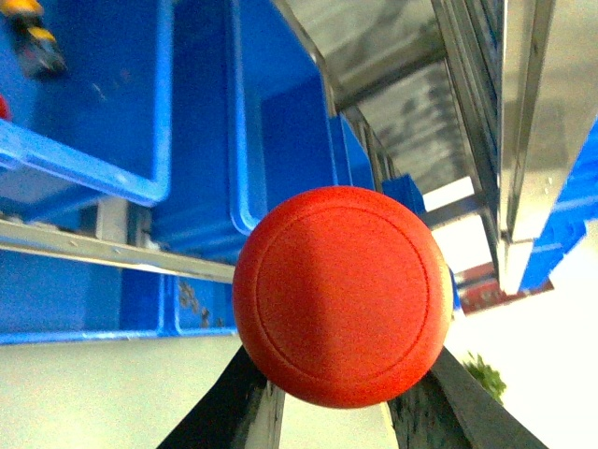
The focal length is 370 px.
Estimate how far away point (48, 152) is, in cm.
23.6
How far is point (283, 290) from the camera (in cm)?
6.5
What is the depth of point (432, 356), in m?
0.062
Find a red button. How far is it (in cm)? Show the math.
Position in the image: (341, 295)
Edge pixels: (342, 186), (342, 408)
Size in the image = 408 - 186 = 222 px
True size: about 3.8 cm
Depth = focal length * true size / size in the image = 370 * 3.8 / 222 = 6.3 cm
